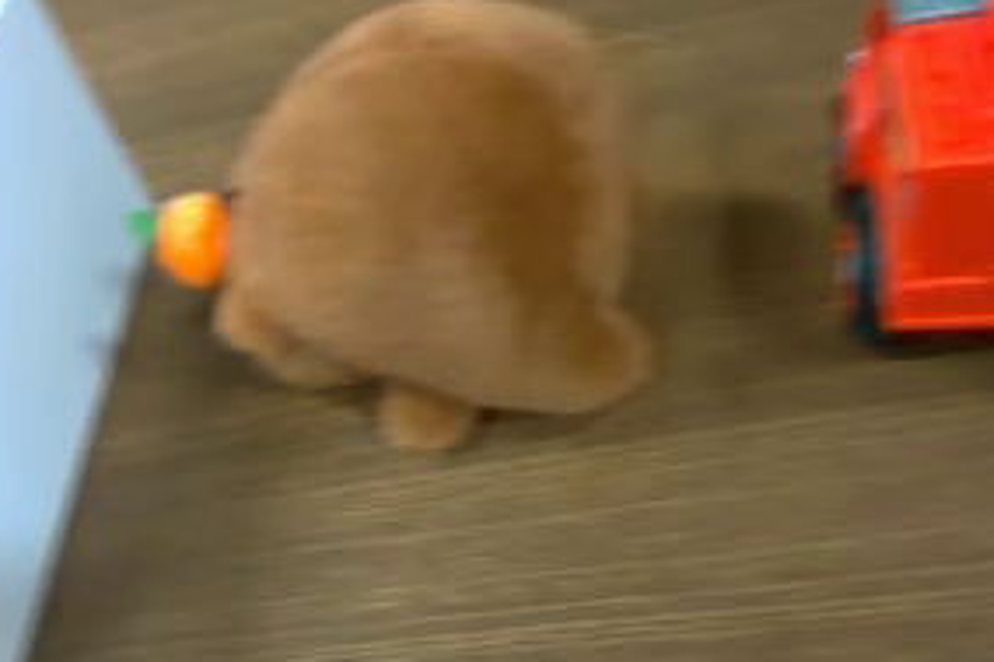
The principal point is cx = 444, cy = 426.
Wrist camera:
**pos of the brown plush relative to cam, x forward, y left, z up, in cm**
(23.6, 0.2, 4.7)

